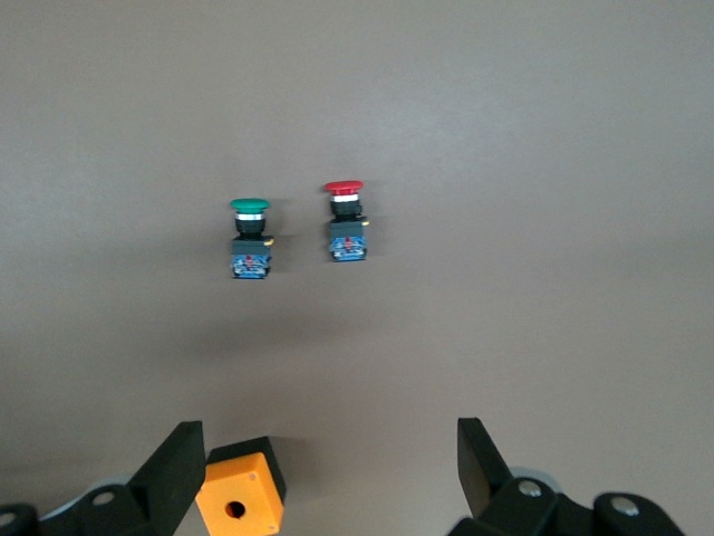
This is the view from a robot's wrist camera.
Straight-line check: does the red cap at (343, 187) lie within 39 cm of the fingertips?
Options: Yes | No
Yes
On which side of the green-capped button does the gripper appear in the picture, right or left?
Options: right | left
right
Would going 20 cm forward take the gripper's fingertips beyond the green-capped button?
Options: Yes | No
No
